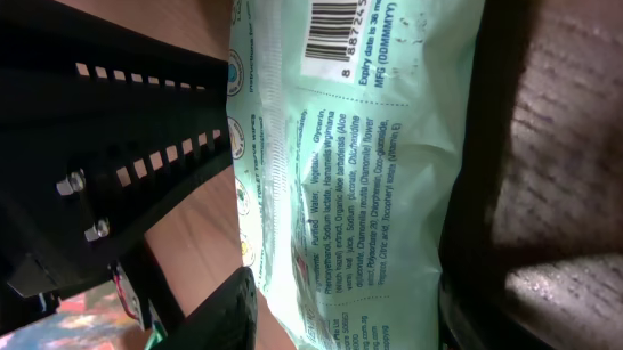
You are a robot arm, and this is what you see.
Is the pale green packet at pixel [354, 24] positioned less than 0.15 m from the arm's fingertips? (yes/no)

Yes

